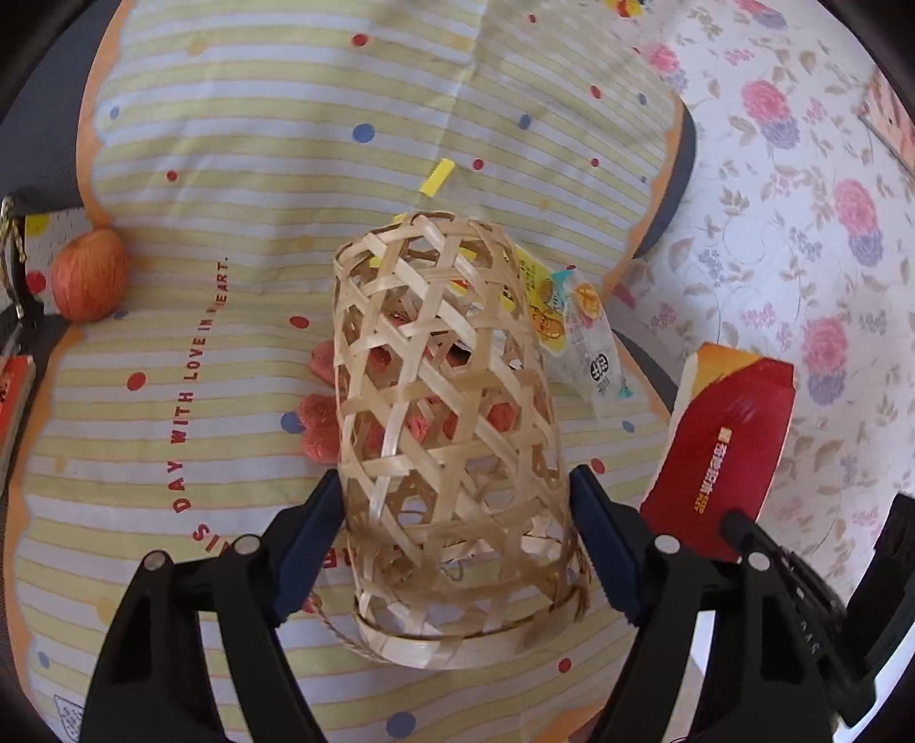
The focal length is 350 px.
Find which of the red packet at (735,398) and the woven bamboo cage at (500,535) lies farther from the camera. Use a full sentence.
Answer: Seen from the camera, of the red packet at (735,398) and the woven bamboo cage at (500,535) the further one is the red packet.
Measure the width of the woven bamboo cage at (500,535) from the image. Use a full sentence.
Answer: Measured across, the woven bamboo cage at (500,535) comes to 6.4 centimetres.
